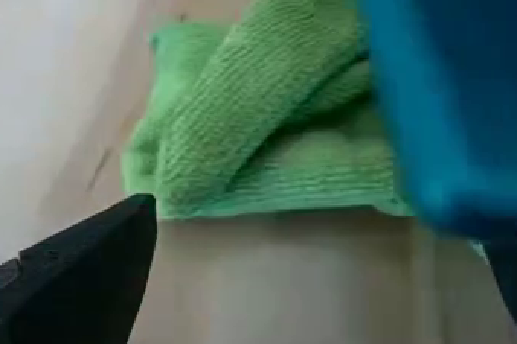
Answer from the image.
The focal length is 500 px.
### How far is the lime microfiber cloth at pixel (260,140) from the end of the gripper fingers (centimeters)? Round it. Number only.
3

